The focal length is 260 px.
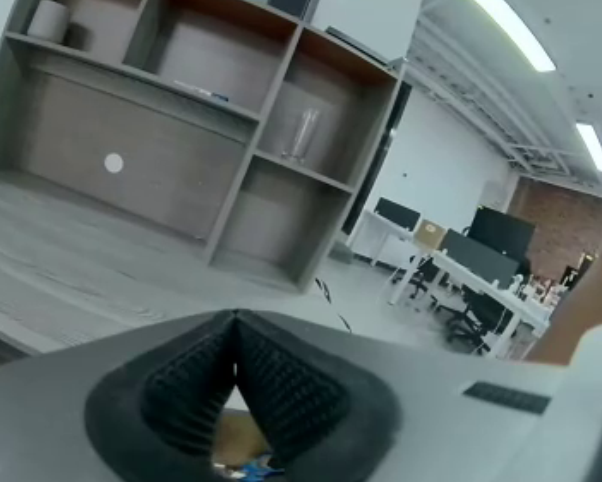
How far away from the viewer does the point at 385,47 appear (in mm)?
588

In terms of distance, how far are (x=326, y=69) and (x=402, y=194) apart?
357.9cm

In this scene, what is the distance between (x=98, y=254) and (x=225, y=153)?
14.44 inches

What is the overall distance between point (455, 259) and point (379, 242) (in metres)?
1.544

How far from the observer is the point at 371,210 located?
381.2 centimetres

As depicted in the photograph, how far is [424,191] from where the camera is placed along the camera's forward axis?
12.917ft

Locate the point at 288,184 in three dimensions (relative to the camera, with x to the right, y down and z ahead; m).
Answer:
(-0.028, -0.145, 0.661)

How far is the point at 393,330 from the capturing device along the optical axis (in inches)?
96.28

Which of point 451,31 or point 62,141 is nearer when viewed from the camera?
point 62,141

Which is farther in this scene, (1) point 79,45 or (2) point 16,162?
(2) point 16,162

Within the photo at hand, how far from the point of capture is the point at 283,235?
0.717m

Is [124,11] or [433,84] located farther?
[433,84]

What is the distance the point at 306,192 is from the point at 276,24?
1.359 ft

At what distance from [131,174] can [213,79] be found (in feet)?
1.030

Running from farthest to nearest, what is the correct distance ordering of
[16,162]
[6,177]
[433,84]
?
[433,84] > [16,162] > [6,177]

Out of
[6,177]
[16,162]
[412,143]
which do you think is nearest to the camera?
[6,177]

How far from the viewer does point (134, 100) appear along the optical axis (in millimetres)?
446

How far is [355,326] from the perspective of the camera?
7.251 ft

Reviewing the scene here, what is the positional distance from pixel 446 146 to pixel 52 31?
459.5 cm

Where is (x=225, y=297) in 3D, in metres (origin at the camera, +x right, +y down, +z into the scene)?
(-0.137, 0.110, 0.475)

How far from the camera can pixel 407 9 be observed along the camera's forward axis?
56.3cm

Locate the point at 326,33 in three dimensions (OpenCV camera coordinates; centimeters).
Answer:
(7.3, -40.3, 42.0)

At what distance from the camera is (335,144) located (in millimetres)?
658
